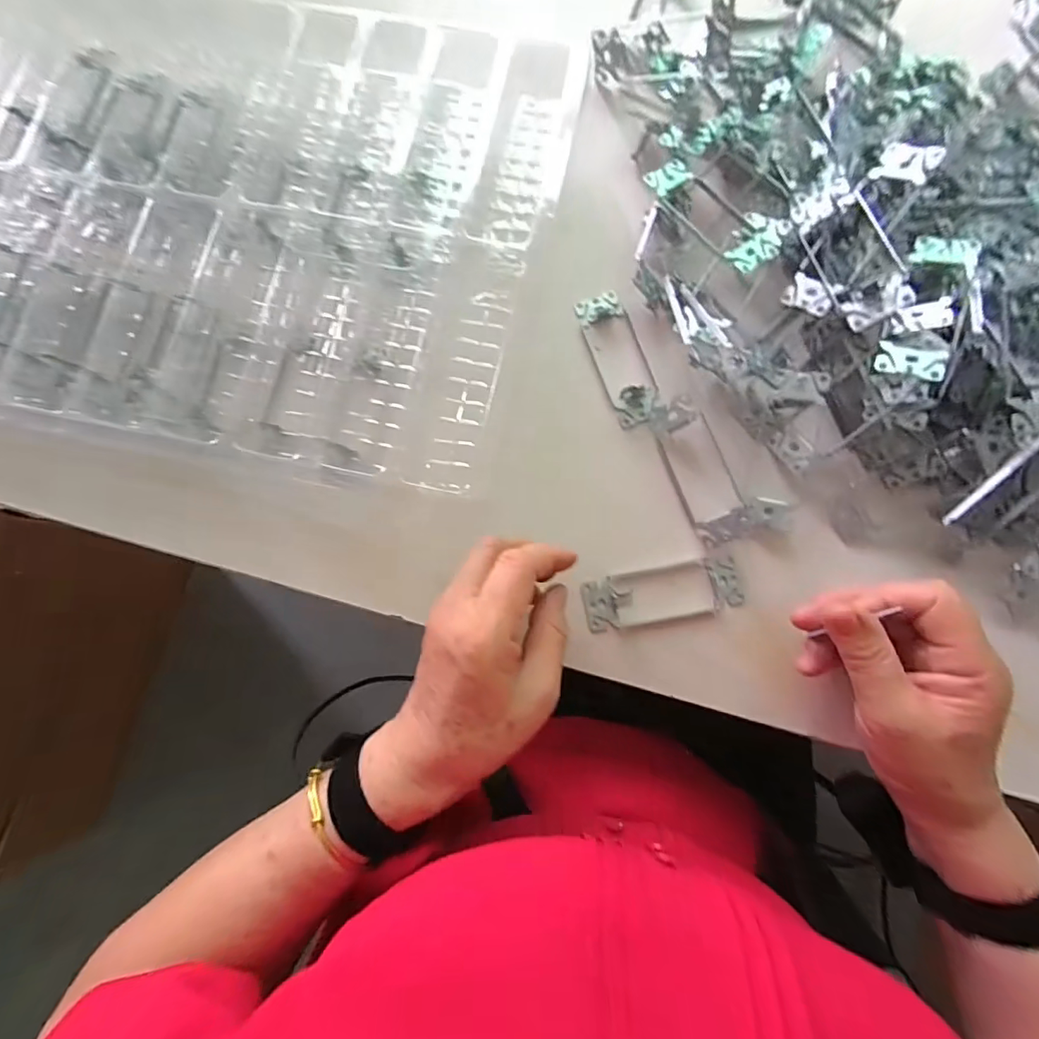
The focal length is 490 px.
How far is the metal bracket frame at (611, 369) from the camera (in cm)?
35.6
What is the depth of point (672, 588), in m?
0.323
